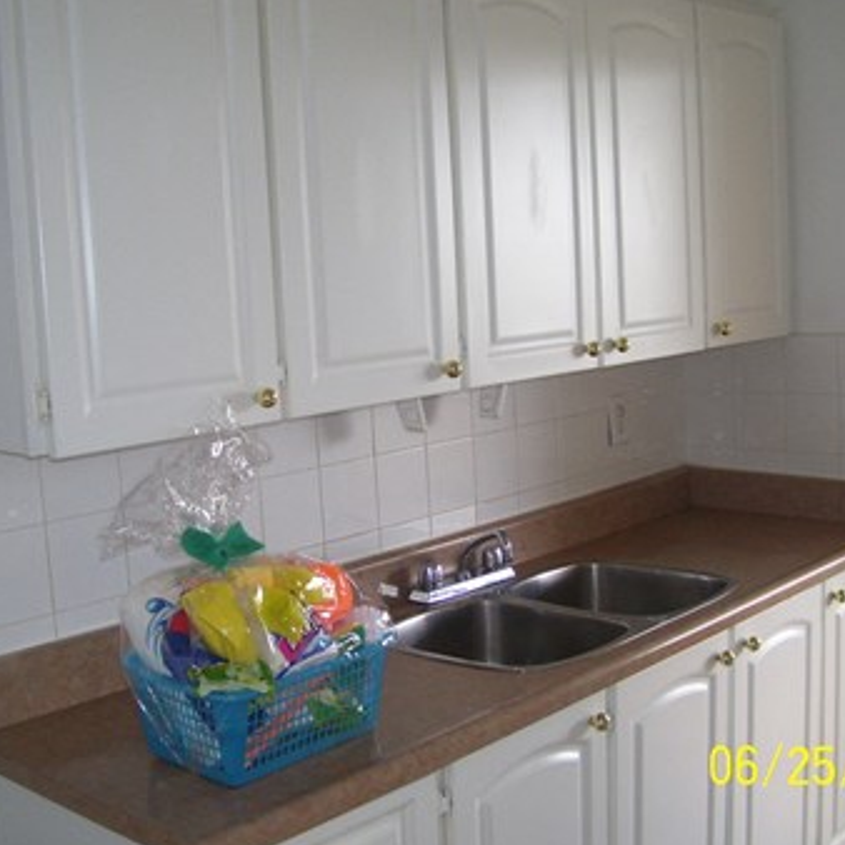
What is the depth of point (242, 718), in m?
1.72
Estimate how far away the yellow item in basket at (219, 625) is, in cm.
162.6
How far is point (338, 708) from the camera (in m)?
1.77
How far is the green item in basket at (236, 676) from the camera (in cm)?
161.5
